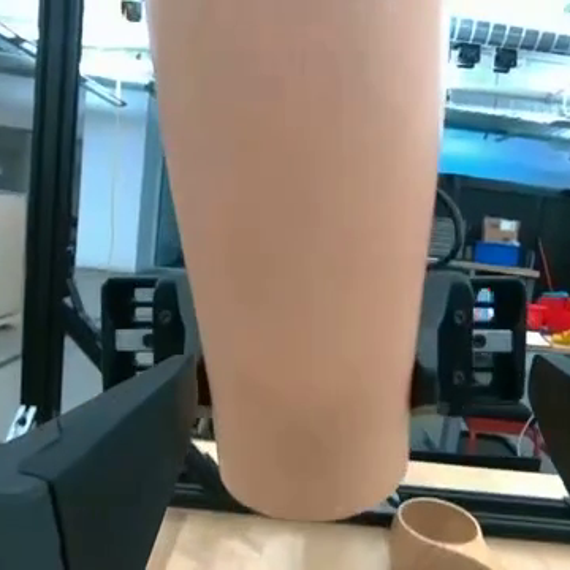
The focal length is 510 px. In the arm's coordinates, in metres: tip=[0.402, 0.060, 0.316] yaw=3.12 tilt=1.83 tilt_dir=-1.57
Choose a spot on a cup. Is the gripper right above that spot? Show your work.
Cup: pixel (303, 252)
Where the gripper would land: (362, 373)
Gap right in the image ≈ -0.015 m
Gap up in the image ≈ 0.002 m
Image right, in the arm's axes = (cos(yaw), sin(yaw)) = (cos(3.12), sin(3.12)) = (-1.000, 0.022)
Image up, in the arm's axes = (-sin(yaw), cos(yaw)) = (-0.022, -1.000)
Move = gap right × image right + gap up × image up = -0.015 × (-1.000, 0.022) + 0.002 × (-0.022, -1.000) = (0.015, -0.002) m
Goal = tip + move = (0.402, 0.060) + (0.015, -0.002) = (0.417, 0.058) m
Length of the move = √(0.015² + (-0.002)²) = 0.015 m
Lined up (within 0.02 m)? 0.015 < 0.02, so yes
